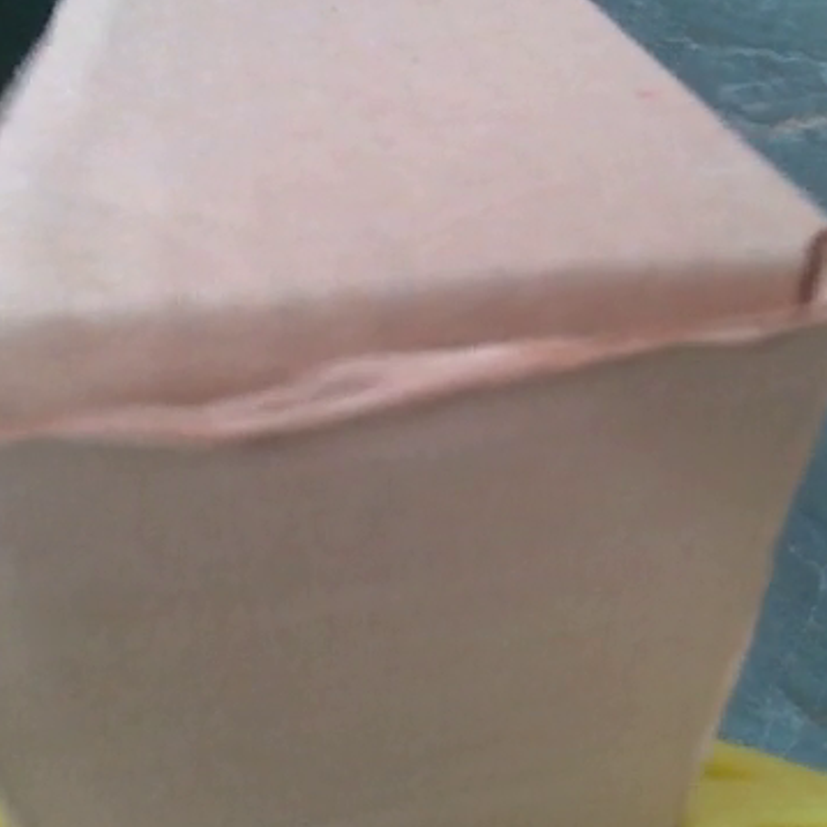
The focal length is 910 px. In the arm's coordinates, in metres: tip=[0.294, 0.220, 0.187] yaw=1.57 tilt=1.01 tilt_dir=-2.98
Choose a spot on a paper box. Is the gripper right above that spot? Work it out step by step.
Paper box: at (315, 502)
Spot straight below the gripper: (412, 766)
Error right in the picture ≈ 0.009 m (measured in the arm's xy plane; from this camera angle, the point appears left of the landing spot)
Error up in the picture ≈ 0.004 m
Picture right, in the arm's axes = (cos(yaw), sin(yaw)) = (cos(1.57), sin(1.57)) = (0.001, 1.000)
Picture up, in the arm's axes = (-sin(yaw), cos(yaw)) = (-1.000, 0.001)
Move = error right × picture right + error up × picture up = 0.009 × (0.001, 1.000) + 0.004 × (-1.000, 0.001) = (-0.004, 0.009) m
Goal = tip + move = (0.294, 0.220) + (-0.004, 0.009) = (0.290, 0.229) m
Distance to move = √((-0.004)² + 0.009²) = 0.010 m
Lined up (within 0.02 m)? 0.010 < 0.02, so yes
